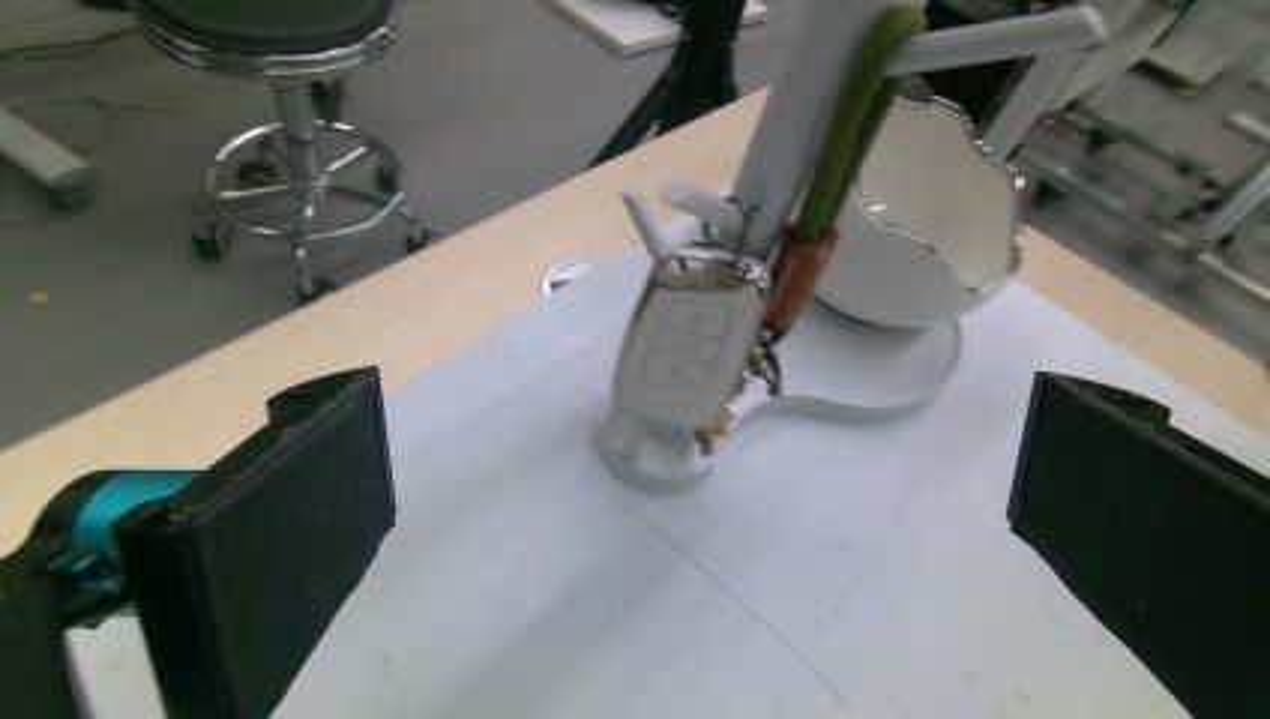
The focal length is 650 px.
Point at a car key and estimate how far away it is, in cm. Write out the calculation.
Position in the image: (690, 343)
Endpoints: (632, 316), (751, 355)
Size in pixels = sqrt((751 - 632)^2 + (355 - 316)^2) = 125 px
True size ≈ 4.1 cm
Depth = focal length * true size / size in pixels = 650 * 4.1 / 125 = 21.3 cm
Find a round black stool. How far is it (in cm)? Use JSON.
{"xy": [301, 181], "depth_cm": 106.8}
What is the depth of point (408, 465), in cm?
27.0
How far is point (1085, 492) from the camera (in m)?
0.082
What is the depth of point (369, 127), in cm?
144.5
